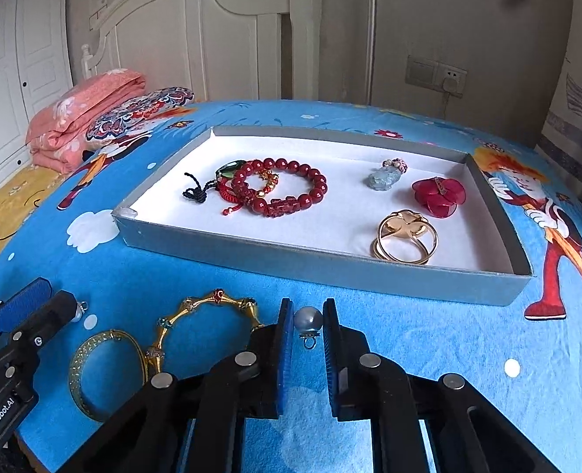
- Of the grey tray at (x=307, y=266) and the pearl at (x=308, y=319), which sits deeper in the scene?
- the grey tray
- Give me the range from the camera to the spot at pixel (x=358, y=378). Use m.
- approx. 0.066 metres
- How far is the pale blue stone charm at (x=383, y=176) from me, looking through this camera? Use m.
- approx. 0.224 metres
- Give me the depth of the spot at pixel (x=361, y=292). Use m.
- approx. 0.155 metres
